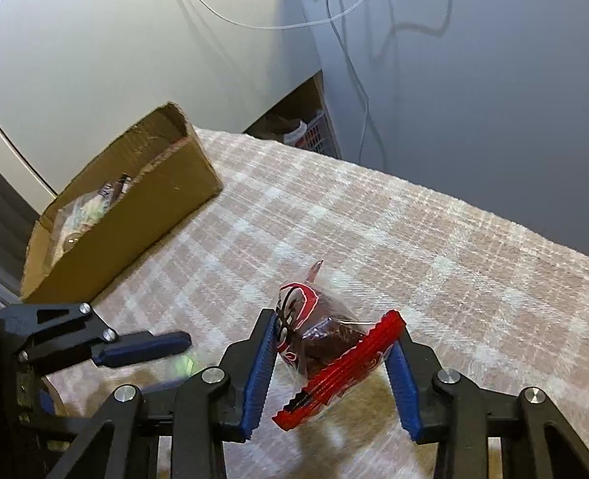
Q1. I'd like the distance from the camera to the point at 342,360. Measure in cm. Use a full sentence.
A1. From the viewpoint of this photo, the point at 342,360 is 9.4cm away.

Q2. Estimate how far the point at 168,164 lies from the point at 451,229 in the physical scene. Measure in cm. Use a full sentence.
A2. The direct distance between the point at 451,229 and the point at 168,164 works out to 22.0cm.

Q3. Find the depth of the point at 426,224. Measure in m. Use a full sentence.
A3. The estimated depth of the point at 426,224 from the camera is 0.185m.

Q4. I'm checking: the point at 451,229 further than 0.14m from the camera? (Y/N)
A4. Y.

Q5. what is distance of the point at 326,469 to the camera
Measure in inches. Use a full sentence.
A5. The point at 326,469 appears at a camera distance of 4.8in.

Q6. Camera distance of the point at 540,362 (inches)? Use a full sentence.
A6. The point at 540,362 has a depth from the camera of 4.3in.

